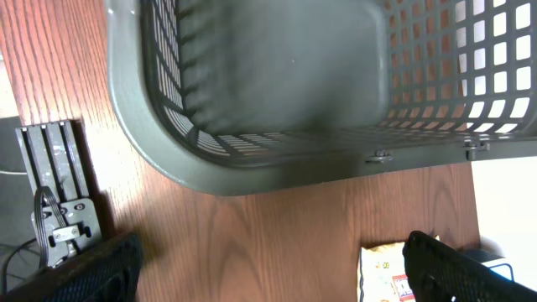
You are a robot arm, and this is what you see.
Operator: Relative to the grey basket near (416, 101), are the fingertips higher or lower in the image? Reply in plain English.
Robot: The fingertips are lower in the image.
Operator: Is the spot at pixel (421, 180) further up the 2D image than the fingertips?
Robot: Yes.
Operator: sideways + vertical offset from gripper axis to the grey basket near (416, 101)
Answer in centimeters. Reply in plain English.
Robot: The gripper should go 23.8 centimeters right and 4.8 centimeters down.
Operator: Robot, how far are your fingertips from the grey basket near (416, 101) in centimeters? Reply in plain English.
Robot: 43.6 centimeters in a straight line.
